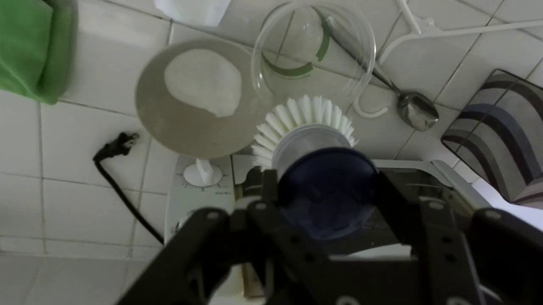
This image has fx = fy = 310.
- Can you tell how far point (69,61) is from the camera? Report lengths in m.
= 0.30
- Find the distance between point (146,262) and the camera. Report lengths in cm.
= 49
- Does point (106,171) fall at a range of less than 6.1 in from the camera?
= no
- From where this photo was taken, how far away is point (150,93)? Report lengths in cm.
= 29
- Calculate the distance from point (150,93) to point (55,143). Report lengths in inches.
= 6
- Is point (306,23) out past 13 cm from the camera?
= yes
